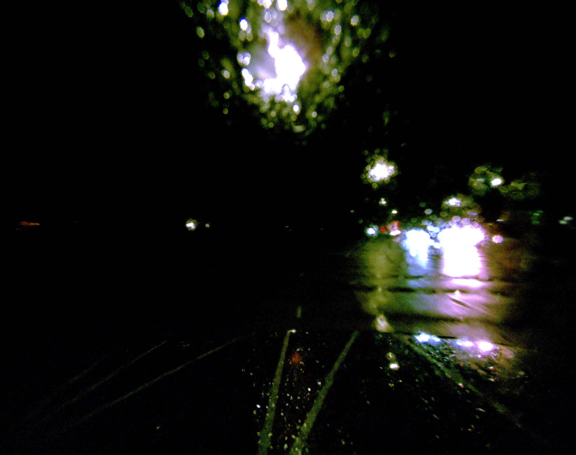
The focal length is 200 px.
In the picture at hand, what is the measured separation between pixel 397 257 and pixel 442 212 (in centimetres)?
7464

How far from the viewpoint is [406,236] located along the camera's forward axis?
1582 inches

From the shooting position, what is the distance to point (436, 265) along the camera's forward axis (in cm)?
858

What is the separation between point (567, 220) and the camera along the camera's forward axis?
4111 centimetres

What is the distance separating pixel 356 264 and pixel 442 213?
256 ft

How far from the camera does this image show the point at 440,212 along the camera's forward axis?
69580mm

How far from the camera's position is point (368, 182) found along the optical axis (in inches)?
1408

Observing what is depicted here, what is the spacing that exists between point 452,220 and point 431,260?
74980 millimetres

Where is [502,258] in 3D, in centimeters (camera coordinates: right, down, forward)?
(1083, 147, 1026)

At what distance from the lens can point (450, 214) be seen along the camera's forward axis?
222ft

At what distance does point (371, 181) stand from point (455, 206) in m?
51.1

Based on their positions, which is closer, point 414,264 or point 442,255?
point 414,264

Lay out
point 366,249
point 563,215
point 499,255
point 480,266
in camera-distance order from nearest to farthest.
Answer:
point 480,266 → point 499,255 → point 366,249 → point 563,215

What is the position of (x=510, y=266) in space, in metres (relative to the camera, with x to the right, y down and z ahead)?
(9.09, 1.50, 8.32)

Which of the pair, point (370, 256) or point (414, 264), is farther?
point (370, 256)

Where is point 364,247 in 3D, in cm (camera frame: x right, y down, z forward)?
(642, 149, 1735)

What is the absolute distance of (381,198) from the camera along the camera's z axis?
35.1 meters

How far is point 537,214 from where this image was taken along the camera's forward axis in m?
43.9

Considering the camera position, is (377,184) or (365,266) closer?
(365,266)

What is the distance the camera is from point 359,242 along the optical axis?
2146 centimetres

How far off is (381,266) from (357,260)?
174 cm

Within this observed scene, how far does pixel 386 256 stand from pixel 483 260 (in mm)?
4277

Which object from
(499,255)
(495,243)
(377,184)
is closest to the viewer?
(499,255)
